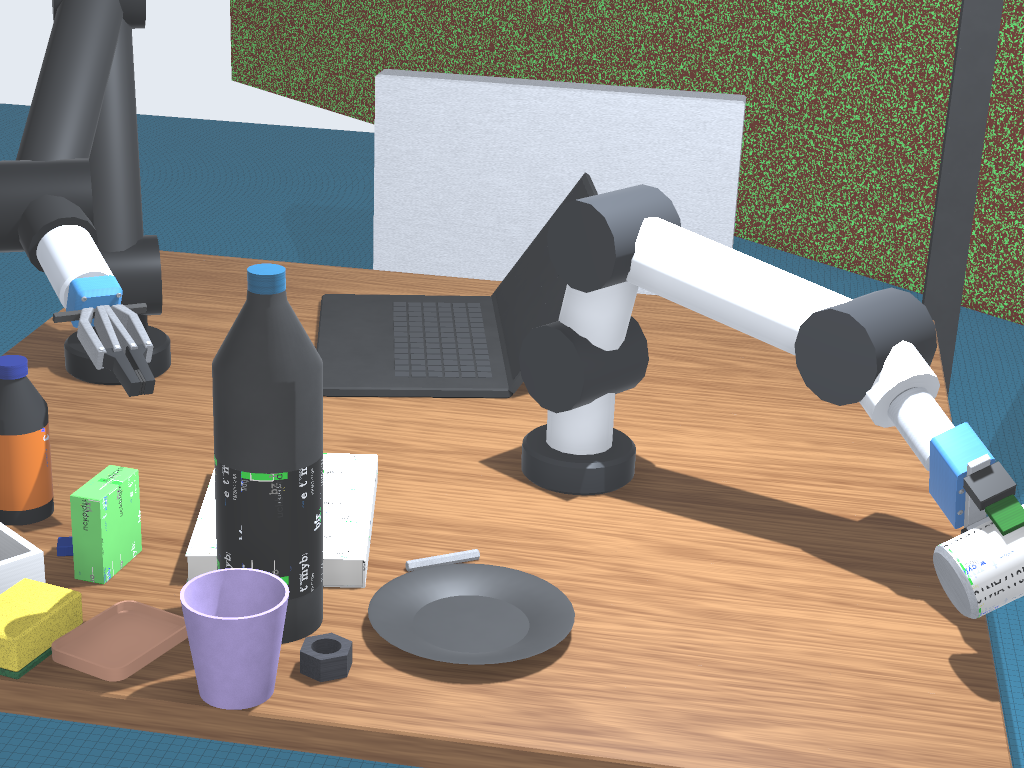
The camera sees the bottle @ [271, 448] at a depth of 1.37 m.
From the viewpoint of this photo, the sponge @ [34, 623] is 1.38 m away.
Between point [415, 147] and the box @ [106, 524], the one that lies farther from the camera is point [415, 147].
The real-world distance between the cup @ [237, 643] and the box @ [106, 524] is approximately 0.26 m.
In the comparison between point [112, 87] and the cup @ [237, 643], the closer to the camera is the cup @ [237, 643].
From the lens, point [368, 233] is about 4.90 m away.
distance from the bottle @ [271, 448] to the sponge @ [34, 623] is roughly 0.24 m
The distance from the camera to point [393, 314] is 2.18 m.
